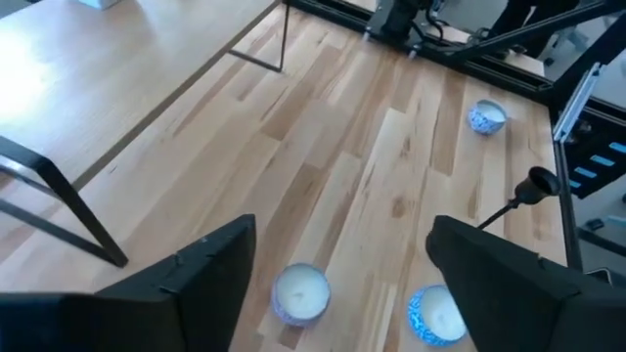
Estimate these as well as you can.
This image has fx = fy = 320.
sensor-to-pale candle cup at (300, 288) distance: 33.7 cm.
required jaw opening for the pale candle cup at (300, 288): 6.3 cm.
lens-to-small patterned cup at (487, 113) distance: 56.8 cm.
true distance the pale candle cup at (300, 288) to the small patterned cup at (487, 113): 46.4 cm.
